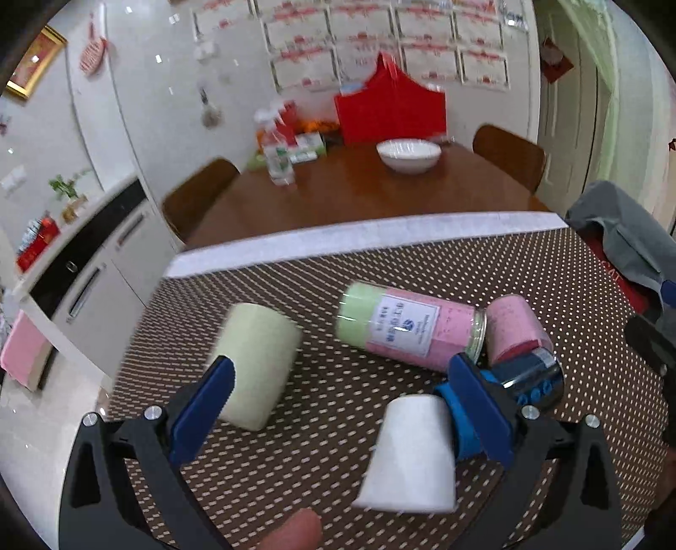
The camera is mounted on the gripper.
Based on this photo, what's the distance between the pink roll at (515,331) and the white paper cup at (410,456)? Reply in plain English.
About 14.4 centimetres, straight-line.

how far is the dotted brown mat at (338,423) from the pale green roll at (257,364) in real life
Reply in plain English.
Approximately 9.4 centimetres.

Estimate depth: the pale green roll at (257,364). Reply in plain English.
Somewhere near 20.9 centimetres.

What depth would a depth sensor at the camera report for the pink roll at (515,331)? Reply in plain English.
19.4 centimetres or so.

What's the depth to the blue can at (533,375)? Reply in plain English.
Looks like 15.3 centimetres.

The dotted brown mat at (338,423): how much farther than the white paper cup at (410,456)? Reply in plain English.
The dotted brown mat at (338,423) is farther by 7.9 centimetres.

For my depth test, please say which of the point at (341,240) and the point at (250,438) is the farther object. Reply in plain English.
My answer is the point at (341,240).

